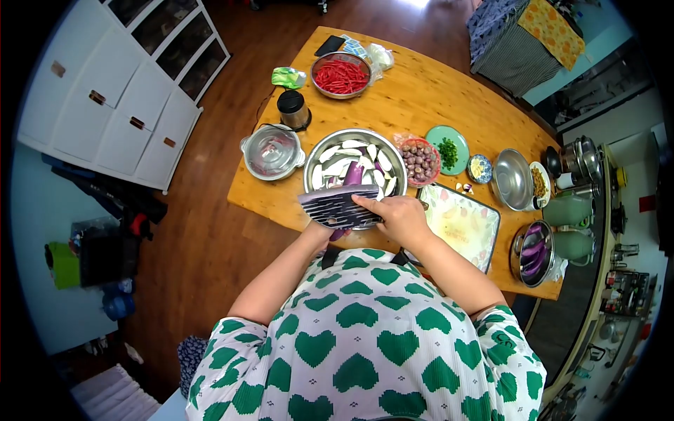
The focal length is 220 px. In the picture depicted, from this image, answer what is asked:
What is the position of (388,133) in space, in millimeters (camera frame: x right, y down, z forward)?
(162, -242, 739)

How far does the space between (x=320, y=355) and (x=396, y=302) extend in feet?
0.412

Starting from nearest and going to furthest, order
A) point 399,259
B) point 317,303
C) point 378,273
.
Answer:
point 317,303
point 378,273
point 399,259

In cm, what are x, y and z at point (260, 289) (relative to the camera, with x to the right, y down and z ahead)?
(-15.4, 16.6, 36.1)

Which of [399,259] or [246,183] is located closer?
[399,259]

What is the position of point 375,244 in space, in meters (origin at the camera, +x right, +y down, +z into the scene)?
(0.101, 0.138, 0.674)

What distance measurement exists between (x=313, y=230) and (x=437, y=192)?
49.2 centimetres

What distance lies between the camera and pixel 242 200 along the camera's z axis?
693mm

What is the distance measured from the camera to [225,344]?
22.1 centimetres

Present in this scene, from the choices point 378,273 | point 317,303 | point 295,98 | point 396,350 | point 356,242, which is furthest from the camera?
point 356,242

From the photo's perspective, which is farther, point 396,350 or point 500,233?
point 500,233

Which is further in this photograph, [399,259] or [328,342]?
[399,259]

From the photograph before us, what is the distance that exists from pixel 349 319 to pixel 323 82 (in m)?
0.758

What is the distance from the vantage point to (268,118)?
740mm

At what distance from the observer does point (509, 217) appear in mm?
737

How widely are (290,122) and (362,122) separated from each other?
254 mm

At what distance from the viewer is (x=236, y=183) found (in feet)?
2.283

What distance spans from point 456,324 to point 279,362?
223 millimetres

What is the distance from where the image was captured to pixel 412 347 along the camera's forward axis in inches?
7.53

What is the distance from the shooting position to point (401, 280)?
331 mm

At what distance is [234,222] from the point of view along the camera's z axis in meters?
1.423

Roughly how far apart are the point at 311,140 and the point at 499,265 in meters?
0.898

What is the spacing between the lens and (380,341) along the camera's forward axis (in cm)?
20.7
